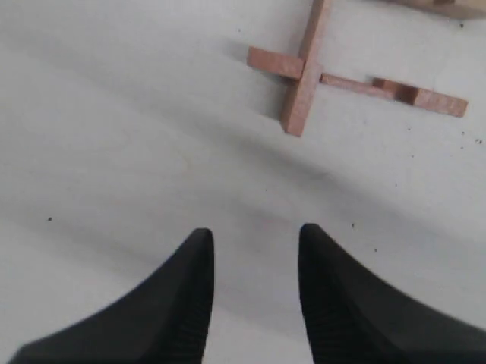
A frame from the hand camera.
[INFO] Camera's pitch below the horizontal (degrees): 70
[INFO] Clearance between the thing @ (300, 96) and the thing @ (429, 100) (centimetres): 2.6
